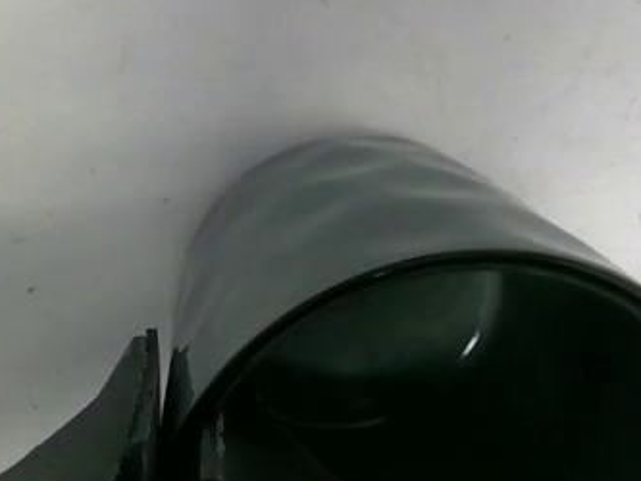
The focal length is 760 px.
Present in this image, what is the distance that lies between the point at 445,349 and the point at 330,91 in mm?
72

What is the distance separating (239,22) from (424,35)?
4.9 cm

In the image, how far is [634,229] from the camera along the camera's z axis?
0.251 m

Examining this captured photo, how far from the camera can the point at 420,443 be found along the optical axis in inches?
7.22

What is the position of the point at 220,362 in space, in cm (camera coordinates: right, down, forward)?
(-1.4, 1.7, 10.3)

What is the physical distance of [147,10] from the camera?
0.538 feet

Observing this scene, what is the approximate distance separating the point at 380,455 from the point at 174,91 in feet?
0.323

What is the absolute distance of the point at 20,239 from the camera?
168 millimetres

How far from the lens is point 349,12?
7.28 inches

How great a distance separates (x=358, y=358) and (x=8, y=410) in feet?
0.296

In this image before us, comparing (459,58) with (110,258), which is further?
(459,58)

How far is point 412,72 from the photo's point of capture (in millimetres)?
198

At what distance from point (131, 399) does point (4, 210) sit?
79mm

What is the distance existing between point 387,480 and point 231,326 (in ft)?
0.262

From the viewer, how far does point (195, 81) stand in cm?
17.4

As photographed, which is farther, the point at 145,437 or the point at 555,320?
the point at 555,320

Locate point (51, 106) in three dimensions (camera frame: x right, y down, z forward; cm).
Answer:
(-6.0, -3.0, 16.1)

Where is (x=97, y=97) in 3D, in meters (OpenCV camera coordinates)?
(-0.050, -0.032, 0.165)

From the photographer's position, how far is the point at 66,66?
16.0 cm

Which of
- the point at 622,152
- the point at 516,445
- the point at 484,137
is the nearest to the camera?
the point at 516,445

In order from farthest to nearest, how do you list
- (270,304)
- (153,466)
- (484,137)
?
(484,137) → (270,304) → (153,466)

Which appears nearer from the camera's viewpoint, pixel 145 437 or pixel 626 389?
pixel 145 437

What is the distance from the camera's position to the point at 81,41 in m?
0.160
